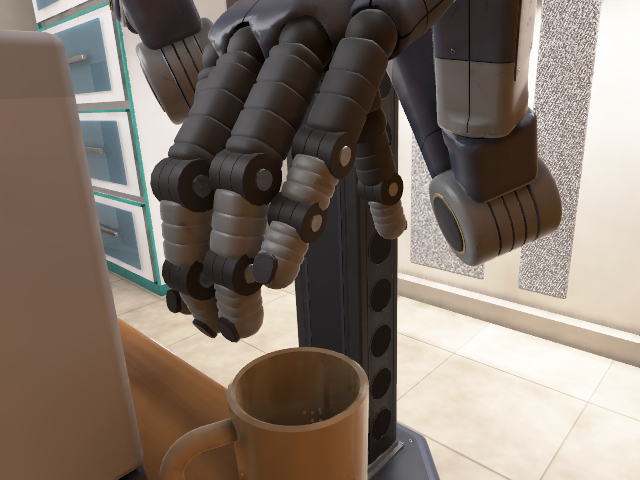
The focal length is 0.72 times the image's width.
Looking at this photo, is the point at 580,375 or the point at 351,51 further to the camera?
the point at 580,375

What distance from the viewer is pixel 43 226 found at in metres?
0.18

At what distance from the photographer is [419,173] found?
5.509 feet

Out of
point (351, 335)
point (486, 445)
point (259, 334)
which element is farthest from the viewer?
point (259, 334)

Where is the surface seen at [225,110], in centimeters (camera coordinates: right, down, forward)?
(-2.8, -3.9, 14.0)

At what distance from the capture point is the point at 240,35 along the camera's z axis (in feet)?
0.48

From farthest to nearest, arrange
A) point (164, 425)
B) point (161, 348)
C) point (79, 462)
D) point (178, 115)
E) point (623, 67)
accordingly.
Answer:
point (623, 67)
point (178, 115)
point (161, 348)
point (164, 425)
point (79, 462)

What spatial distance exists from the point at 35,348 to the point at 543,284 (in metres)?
1.52

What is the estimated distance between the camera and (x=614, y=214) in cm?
158.2

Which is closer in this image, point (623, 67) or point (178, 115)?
point (178, 115)

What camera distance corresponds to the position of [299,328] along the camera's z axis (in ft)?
2.91

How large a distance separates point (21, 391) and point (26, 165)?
0.297 feet

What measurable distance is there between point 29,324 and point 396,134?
2.117ft

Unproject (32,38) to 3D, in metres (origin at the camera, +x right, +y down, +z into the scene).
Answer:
(-0.105, -0.074, 0.170)

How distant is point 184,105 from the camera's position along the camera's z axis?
1.604ft

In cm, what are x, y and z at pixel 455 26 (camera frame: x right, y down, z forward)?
(8.5, -13.5, 29.3)

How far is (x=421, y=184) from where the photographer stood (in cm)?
168.5

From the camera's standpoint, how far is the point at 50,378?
195mm

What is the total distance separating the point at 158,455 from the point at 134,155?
6.878 ft

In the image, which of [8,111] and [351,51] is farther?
[8,111]

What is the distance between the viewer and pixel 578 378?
1.55 metres

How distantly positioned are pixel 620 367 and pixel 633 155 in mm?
718

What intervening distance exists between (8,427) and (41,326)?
42 mm
